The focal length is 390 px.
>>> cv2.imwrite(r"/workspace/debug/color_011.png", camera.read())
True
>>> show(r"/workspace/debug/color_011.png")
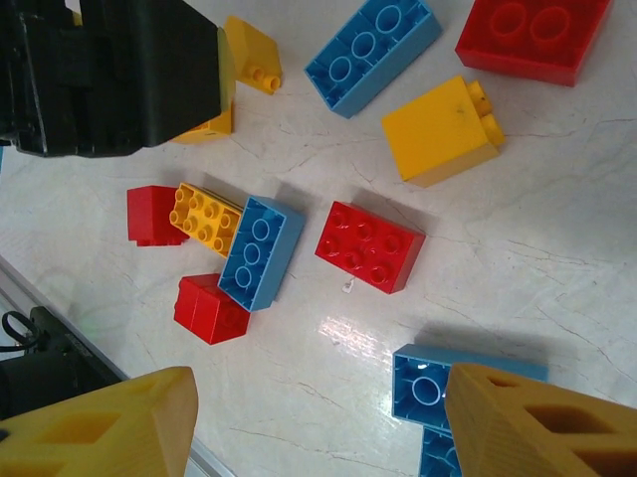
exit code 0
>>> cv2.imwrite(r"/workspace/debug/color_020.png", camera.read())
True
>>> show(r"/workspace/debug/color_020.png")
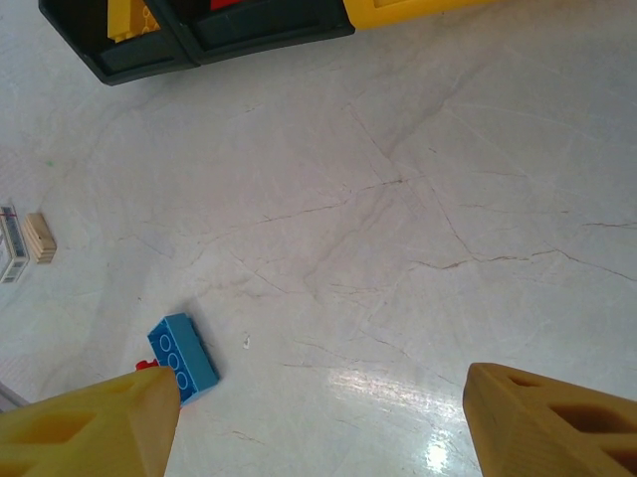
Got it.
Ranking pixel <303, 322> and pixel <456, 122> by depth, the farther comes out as pixel <303, 322>.
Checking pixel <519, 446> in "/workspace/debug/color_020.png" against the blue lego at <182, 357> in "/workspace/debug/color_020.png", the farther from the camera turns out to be the blue lego at <182, 357> in "/workspace/debug/color_020.png".
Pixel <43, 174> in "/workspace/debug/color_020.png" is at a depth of 470mm.
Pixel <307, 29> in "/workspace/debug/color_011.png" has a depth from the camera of 238mm.
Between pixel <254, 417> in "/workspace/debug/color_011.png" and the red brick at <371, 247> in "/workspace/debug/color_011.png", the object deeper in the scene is pixel <254, 417> in "/workspace/debug/color_011.png".
